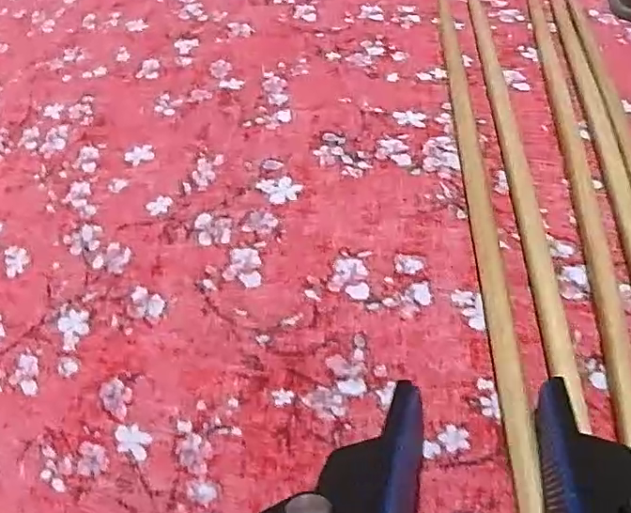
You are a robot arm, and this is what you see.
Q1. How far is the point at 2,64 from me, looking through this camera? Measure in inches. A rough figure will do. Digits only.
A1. 10

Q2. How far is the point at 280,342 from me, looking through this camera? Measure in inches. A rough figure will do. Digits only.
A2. 6

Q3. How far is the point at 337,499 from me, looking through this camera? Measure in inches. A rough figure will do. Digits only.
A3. 3

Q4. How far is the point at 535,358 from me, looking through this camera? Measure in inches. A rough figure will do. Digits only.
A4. 5

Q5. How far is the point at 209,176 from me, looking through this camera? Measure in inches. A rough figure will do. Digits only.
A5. 7

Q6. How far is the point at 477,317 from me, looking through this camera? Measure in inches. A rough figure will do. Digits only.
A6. 6

